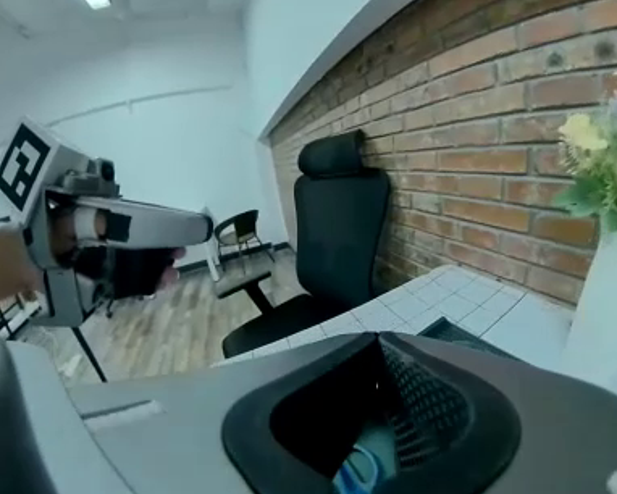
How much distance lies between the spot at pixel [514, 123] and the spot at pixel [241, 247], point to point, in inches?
around 117.6 inches
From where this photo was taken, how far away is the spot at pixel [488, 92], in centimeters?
around 31.7 centimeters
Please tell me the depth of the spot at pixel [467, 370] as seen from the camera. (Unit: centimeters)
around 6.0 centimeters
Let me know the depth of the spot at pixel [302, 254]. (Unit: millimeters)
around 1100 millimeters
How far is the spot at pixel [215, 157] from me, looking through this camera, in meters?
around 2.742 meters
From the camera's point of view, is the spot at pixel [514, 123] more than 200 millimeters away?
yes
